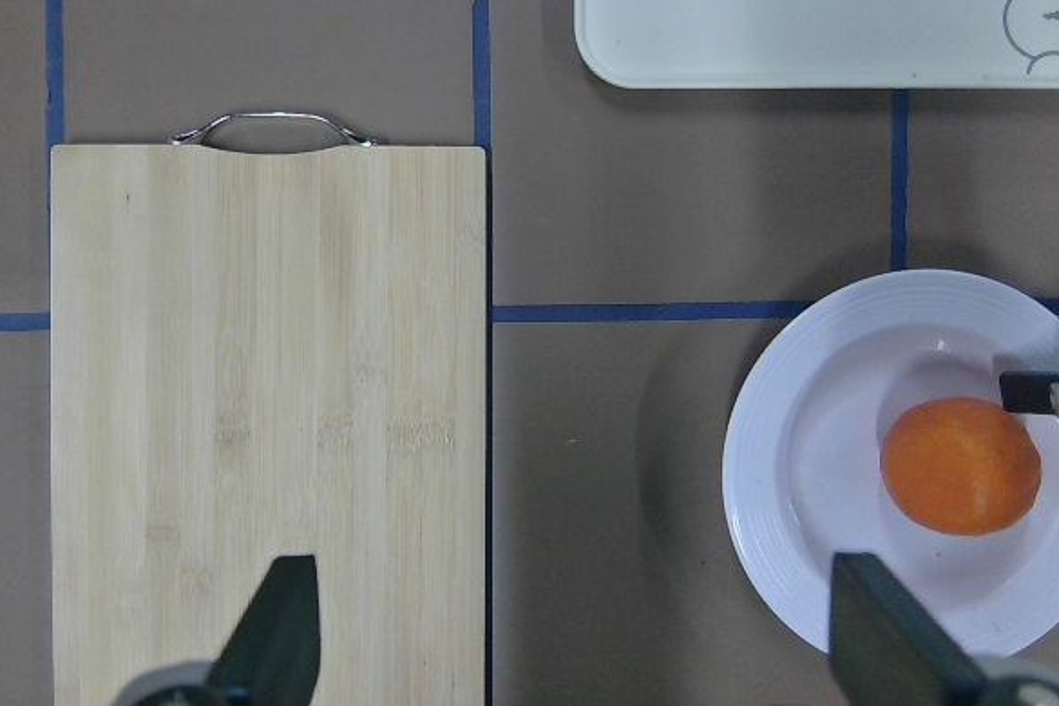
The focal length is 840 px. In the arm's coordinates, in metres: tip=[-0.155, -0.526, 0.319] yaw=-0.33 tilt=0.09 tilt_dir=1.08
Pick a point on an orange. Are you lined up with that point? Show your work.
Orange: at (960, 460)
Spot straight below the gripper: (515, 366)
Gap right in the picture ≈ 0.222 m
Gap up in the picture ≈ -0.041 m
Picture right, in the arm's axes = (cos(yaw), sin(yaw)) = (cos(-0.33), sin(-0.33)) = (0.946, -0.324)
Picture up, in the arm's axes = (-sin(yaw), cos(yaw)) = (0.324, 0.946)
Move = gap right × picture right + gap up × picture up = 0.222 × (0.946, -0.324) + (-0.041) × (0.324, 0.946) = (0.197, -0.111) m
Target = tip + move = (-0.155, -0.526) + (0.197, -0.111) = (0.042, -0.637) m
Distance to move = √(0.197² + (-0.111)²) = 0.226 m
Lined up (within 0.02 m)? 0.226 ≥ 0.02, so no
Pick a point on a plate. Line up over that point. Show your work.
Plate: at (900, 339)
Spot straight below the gripper: (515, 366)
Gap right in the picture ≈ 0.215 m
Gap up in the picture ≈ 0.015 m
Picture right, in the arm's axes = (cos(yaw), sin(yaw)) = (cos(-0.33), sin(-0.33)) = (0.946, -0.324)
Picture up, in the arm's axes = (-sin(yaw), cos(yaw)) = (0.324, 0.946)
Move = gap right × picture right + gap up × picture up = 0.215 × (0.946, -0.324) + 0.015 × (0.324, 0.946) = (0.208, -0.055) m
Target = tip + move = (-0.155, -0.526) + (0.208, -0.055) = (0.053, -0.581) m
Distance to move = √(0.208² + (-0.055)²) = 0.215 m
Lined up before moving (within 0.02 m)? 0.215 ≥ 0.02, so no
